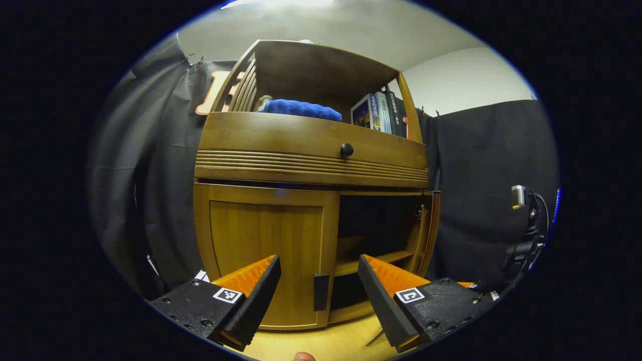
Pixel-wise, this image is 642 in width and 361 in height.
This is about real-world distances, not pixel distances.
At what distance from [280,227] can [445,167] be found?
107.2 cm

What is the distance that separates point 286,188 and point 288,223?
0.227 feet

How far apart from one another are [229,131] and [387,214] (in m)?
0.54

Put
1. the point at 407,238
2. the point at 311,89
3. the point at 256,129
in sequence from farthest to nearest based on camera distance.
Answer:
the point at 311,89 → the point at 407,238 → the point at 256,129

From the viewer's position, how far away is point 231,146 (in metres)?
0.23

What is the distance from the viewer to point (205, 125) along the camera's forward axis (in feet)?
0.72

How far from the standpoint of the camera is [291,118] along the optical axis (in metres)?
0.27

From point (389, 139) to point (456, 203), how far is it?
0.80m

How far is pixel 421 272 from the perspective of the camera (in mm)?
324

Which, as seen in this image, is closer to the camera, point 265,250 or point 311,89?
point 265,250

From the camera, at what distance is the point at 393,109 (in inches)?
18.59

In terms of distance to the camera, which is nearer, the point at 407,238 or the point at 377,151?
the point at 377,151

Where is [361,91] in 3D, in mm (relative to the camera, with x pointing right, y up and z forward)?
(185, 472, 605)

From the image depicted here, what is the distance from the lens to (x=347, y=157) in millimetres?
295

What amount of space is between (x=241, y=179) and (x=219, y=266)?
199 mm

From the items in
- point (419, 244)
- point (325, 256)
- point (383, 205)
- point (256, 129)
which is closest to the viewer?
point (256, 129)

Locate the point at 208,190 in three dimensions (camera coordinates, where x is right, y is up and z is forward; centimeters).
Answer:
(-18.7, -1.4, 21.8)

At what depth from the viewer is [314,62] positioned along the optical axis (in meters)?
0.44

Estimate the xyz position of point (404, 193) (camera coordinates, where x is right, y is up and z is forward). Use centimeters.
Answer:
(19.8, -2.8, 34.5)

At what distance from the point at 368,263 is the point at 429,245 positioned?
33.3cm

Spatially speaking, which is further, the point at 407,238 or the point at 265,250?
the point at 407,238

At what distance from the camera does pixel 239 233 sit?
23.7 centimetres

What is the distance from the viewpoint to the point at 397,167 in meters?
0.33
